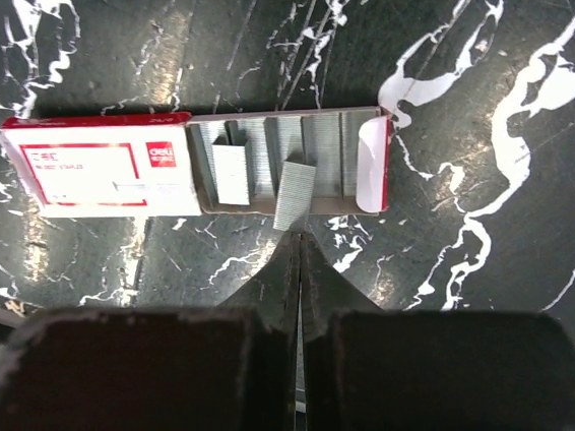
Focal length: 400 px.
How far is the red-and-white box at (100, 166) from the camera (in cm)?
15.5
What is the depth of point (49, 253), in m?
0.192
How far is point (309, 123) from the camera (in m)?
0.140
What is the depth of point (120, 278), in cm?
19.7
